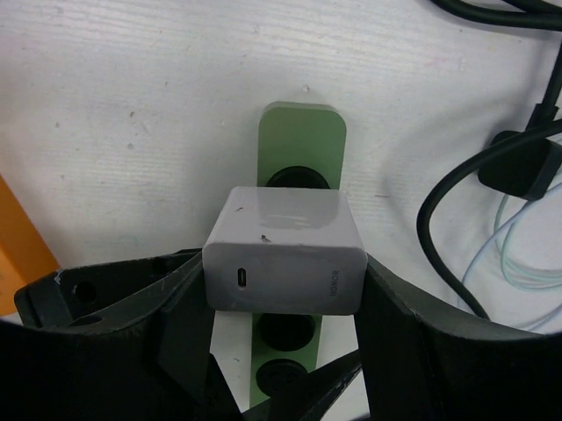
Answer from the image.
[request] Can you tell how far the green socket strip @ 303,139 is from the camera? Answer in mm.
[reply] approx. 180 mm
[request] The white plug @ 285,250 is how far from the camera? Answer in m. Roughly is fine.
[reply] approx. 0.11 m
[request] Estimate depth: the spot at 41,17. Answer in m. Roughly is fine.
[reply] approx. 0.18 m
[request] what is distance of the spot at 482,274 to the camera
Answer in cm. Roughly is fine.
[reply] approx. 25 cm
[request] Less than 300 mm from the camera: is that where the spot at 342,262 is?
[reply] yes
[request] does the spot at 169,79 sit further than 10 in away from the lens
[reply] no
